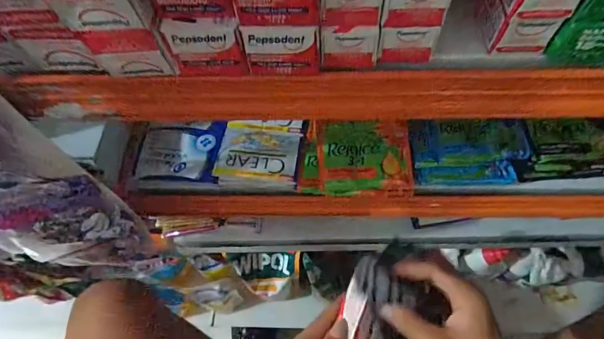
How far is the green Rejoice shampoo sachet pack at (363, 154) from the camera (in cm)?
37.4
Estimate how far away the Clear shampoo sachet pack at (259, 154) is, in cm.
40.8
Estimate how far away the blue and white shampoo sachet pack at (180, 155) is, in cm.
41.7
